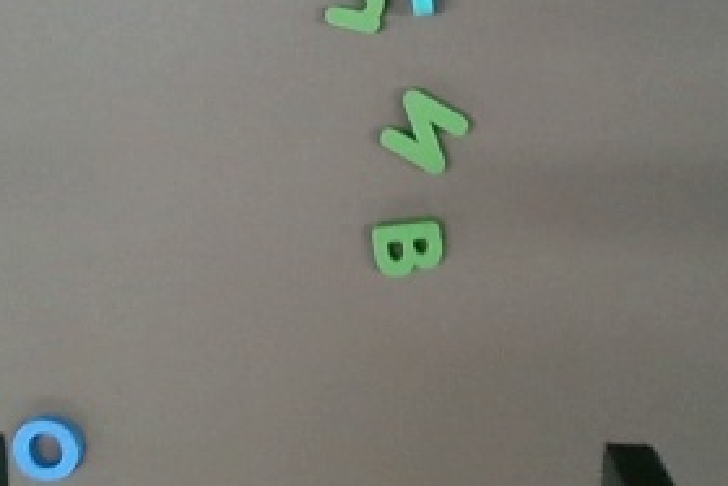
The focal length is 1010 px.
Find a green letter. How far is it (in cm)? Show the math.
Position in the image: (427, 113)
Edges: (406, 160), (442, 103)
Size in pixels = sqrt((442 - 406)^2 + (160 - 103)^2) = 67 px
Real size: about 3.1 cm
Distance from the camera = focal length * real size / size in pixels = 1010 * 3.1 / 67 = 46.7 cm
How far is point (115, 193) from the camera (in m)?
0.47
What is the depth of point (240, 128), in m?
0.46
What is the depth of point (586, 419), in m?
0.48
